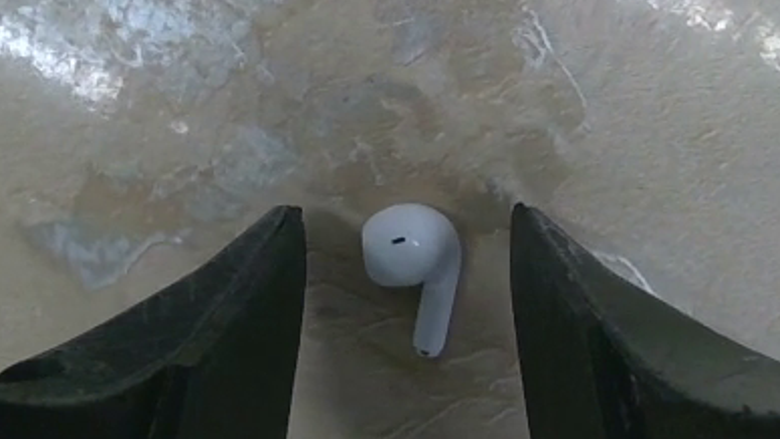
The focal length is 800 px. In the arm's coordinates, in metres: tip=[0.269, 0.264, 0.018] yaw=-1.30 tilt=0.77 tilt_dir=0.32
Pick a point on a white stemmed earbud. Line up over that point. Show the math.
White stemmed earbud: pixel (408, 238)
Where the gripper would land: (405, 224)
Offset right in the image: about 0.000 m
Offset up in the image: about -0.002 m
Image right, in the arm's axes = (cos(yaw), sin(yaw)) = (cos(-1.30), sin(-1.30)) = (0.267, -0.964)
Image up, in the arm's axes = (-sin(yaw), cos(yaw)) = (0.964, 0.267)
Move = offset right * image right + offset up * image up = 0.000 * (0.267, -0.964) + (-0.002) * (0.964, 0.267) = (-0.002, -0.001) m
Target = tip + move = (0.269, 0.264) + (-0.002, -0.001) = (0.267, 0.263) m
Length of the move = sqrt((-0.002)^2 + (-0.001)^2) = 0.002 m
Already lined up (within 0.02 m)? 0.002 < 0.02, so yes
